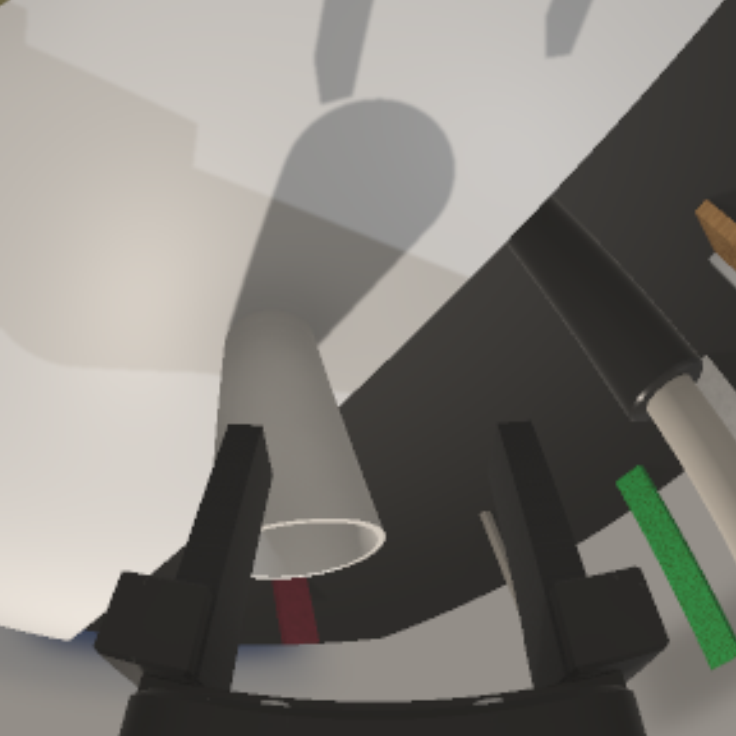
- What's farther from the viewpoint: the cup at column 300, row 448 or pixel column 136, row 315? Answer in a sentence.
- As for the cup at column 300, row 448 and pixel column 136, row 315, the farther away is pixel column 136, row 315.
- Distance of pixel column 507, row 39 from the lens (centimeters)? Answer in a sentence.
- The estimated depth of pixel column 507, row 39 from the camera is 15.2 centimeters.
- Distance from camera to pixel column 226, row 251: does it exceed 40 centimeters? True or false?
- false
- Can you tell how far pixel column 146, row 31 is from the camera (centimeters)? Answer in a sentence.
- From the viewpoint of this photo, pixel column 146, row 31 is 12.3 centimeters away.
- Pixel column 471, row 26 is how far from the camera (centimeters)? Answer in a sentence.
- The distance between the lens and pixel column 471, row 26 is 14.6 centimeters.
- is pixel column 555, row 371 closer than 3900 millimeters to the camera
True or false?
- true
